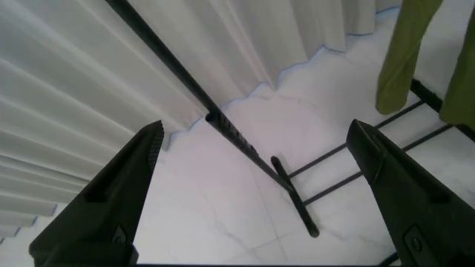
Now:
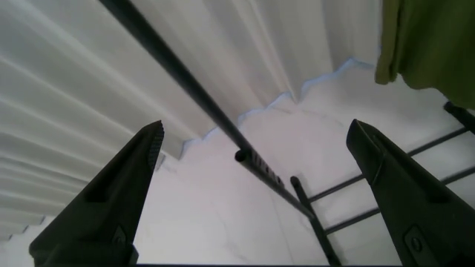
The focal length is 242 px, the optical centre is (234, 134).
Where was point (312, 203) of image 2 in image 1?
[291, 179]
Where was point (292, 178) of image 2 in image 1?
[272, 158]
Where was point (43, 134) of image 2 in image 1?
[33, 129]
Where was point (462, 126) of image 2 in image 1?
[418, 99]
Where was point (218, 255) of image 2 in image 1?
[207, 234]
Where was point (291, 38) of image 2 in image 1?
[264, 29]
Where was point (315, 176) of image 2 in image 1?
[293, 154]
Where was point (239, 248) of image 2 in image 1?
[226, 226]
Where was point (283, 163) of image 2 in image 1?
[265, 145]
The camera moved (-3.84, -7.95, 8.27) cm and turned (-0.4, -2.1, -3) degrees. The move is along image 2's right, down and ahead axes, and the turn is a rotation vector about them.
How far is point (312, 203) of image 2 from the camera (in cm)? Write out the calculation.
Same point in image 1: (291, 179)
Lens distortion: small
Without the rotation = (291, 179) rotated by (0.4, 2.1, 3) degrees = (298, 181)
Disparity in y = 181 - 203 = -22 px
Pixels from centre = 181 - 134 = 47 px
Depth = (focal length * move down - pixels from centre * move ahead) / disparity = (242 * (-7.95) - 47 * 8.27) / (-22) = (-1923.9 - 388.69) / (-22) = -2312.59 / (-22) = 105.1 cm
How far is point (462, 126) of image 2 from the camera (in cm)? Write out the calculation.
Same point in image 1: (418, 99)
Lens distortion: small
Without the rotation = (418, 99) rotated by (0.4, 2.1, 3) degrees = (434, 106)
Disparity in x = 434 - 462 = -28 px
Pixels from centre = 434 - 234 = 200 px
Depth = (focal length * move right - pixels from centre * move ahead) / disparity = (242 * (-3.84) - 200 * 8.27) / (-28) = (-929.28 - 1654) / (-28) = -2583.28 / (-28) = 92.3 cm
